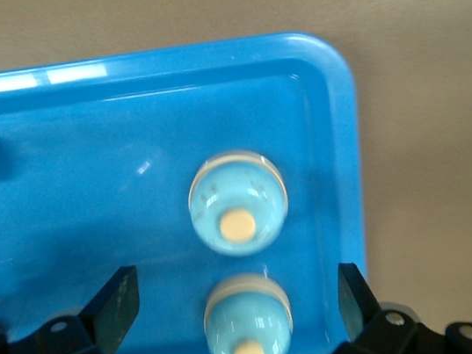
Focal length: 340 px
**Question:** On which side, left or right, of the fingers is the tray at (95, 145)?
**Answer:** left

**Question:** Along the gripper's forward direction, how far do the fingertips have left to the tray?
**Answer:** 67 mm

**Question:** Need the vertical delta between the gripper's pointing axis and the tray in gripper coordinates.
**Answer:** 54 mm up

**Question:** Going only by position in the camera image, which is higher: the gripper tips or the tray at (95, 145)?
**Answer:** the tray at (95, 145)

